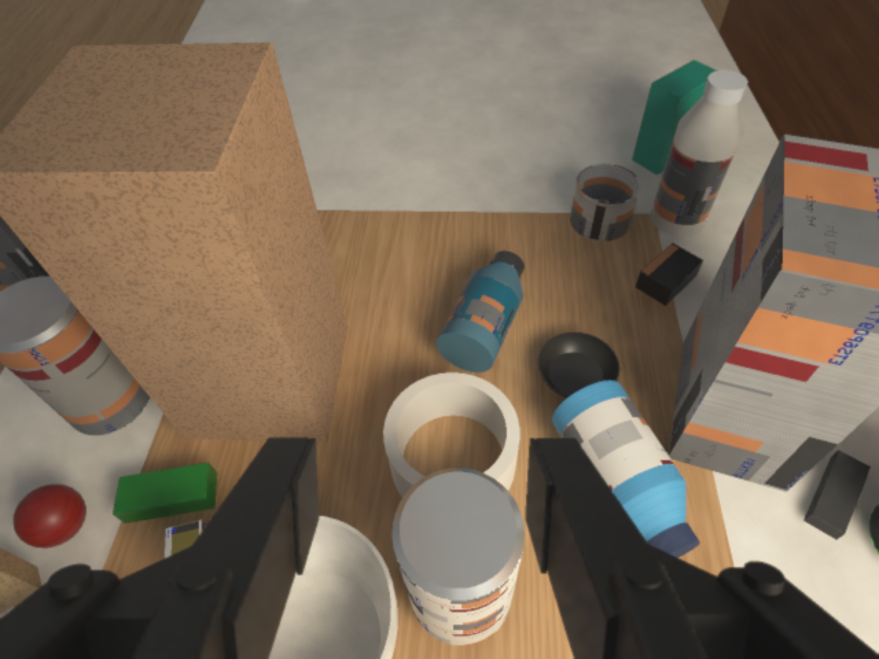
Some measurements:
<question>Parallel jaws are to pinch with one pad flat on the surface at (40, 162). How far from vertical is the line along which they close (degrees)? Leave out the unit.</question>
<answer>0</answer>
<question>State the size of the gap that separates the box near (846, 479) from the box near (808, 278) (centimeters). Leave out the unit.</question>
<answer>1.6</answer>
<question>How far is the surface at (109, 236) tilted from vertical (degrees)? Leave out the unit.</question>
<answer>0</answer>
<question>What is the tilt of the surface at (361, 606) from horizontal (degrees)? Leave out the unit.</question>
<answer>0</answer>
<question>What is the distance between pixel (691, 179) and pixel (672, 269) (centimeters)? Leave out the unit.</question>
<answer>8.3</answer>
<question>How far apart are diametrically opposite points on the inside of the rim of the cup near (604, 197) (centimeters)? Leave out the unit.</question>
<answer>5.6</answer>
